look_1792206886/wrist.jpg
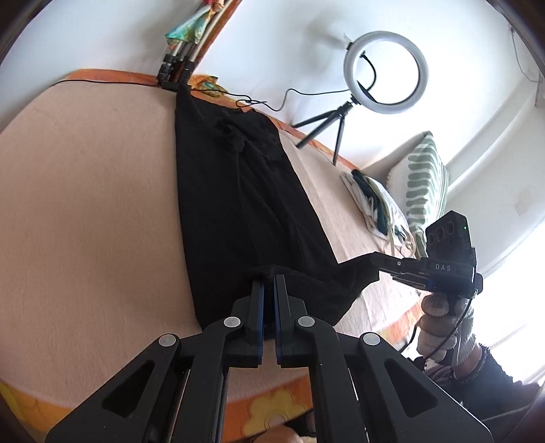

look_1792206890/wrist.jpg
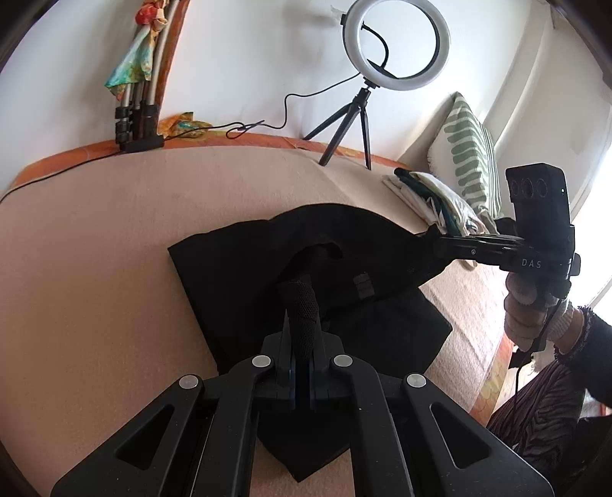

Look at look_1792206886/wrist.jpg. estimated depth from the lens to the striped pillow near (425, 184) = 74.5cm.
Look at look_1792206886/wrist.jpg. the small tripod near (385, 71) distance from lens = 45.7cm.
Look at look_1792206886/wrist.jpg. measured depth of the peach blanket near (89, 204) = 14.7cm.
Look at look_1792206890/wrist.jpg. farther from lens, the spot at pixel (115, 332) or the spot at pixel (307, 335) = The spot at pixel (115, 332).
